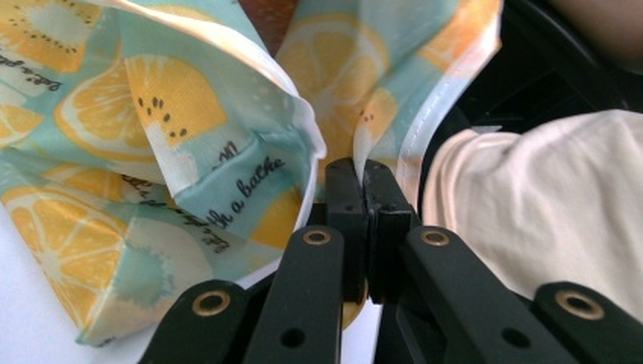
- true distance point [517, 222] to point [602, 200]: 2.0 inches
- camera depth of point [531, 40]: 15.0 inches
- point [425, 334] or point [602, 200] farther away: Point [602, 200]
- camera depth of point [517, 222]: 8.1 inches
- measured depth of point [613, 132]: 9.3 inches
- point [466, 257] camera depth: 2.6 inches
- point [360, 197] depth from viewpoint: 3.5 inches
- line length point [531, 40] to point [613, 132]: 7.9 inches
